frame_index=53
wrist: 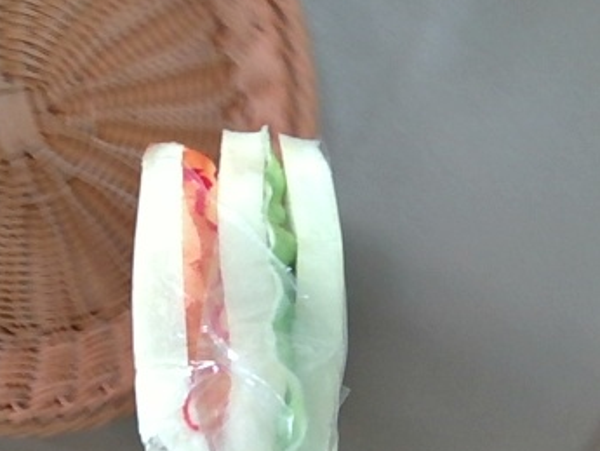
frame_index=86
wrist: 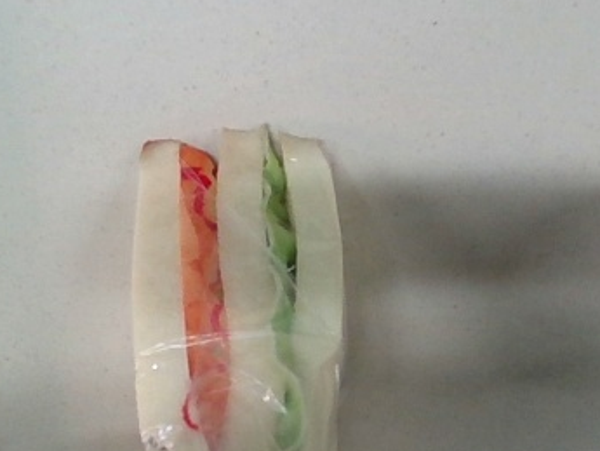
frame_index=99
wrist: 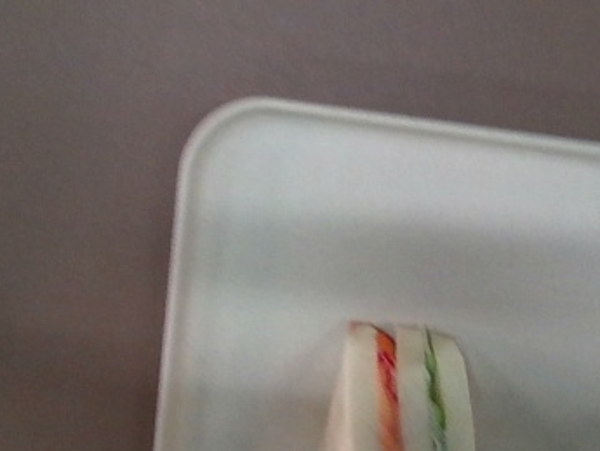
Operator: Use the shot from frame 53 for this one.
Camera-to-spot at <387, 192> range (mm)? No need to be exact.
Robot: 351
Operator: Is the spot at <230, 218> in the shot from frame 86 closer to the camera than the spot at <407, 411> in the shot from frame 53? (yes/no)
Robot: Yes
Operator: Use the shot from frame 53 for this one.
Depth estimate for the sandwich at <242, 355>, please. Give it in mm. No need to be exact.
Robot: 127
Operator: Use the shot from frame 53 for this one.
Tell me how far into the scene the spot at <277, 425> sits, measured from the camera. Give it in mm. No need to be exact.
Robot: 123
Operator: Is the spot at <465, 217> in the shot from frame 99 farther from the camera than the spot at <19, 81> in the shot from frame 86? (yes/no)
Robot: Yes
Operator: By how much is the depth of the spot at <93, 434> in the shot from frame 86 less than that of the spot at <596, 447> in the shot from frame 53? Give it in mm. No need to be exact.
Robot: 165
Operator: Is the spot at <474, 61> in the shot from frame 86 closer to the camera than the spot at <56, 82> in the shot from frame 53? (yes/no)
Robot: Yes
